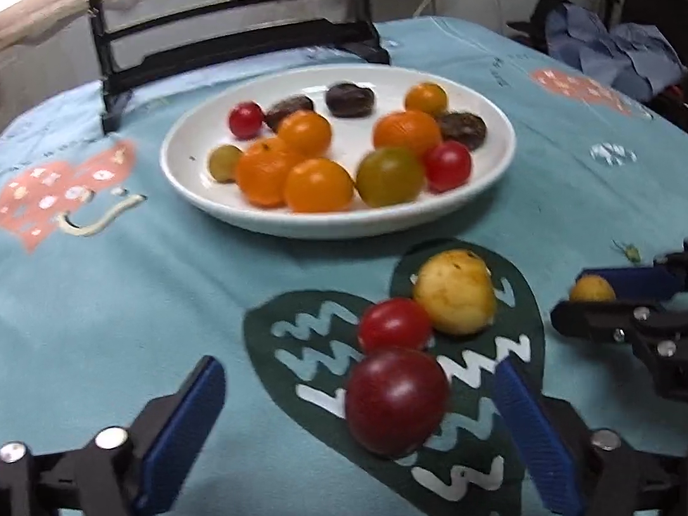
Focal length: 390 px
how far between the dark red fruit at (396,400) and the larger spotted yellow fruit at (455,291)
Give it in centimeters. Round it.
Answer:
Somewhere around 6 cm.
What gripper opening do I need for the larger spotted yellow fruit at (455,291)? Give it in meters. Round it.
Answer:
I'd estimate 0.03 m.
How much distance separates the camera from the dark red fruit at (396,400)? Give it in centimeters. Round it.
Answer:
That's 12 cm.
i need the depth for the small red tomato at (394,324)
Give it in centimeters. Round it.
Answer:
Estimated at 16 cm.
